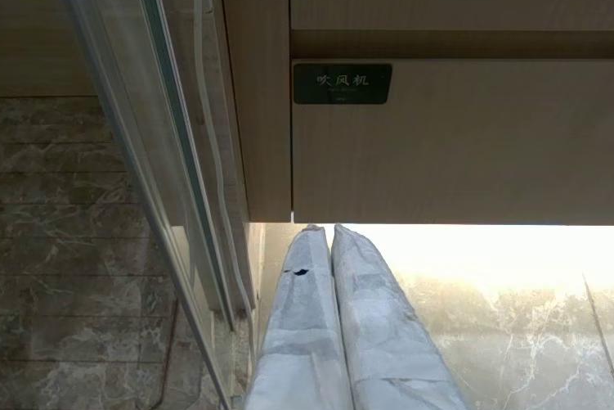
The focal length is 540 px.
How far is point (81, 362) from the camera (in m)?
0.777
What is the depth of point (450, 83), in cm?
51.6
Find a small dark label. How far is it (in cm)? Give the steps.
Pixel: (326, 83)
Endpoints: (293, 84), (389, 84)
Size in pixels = 389 - 293 = 96 px
Actual size ≈ 9.3 cm
Depth = focal length · actual size / size in pixels = 540 · 9.3 / 96 = 52.3 cm
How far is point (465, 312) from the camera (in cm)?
82.6
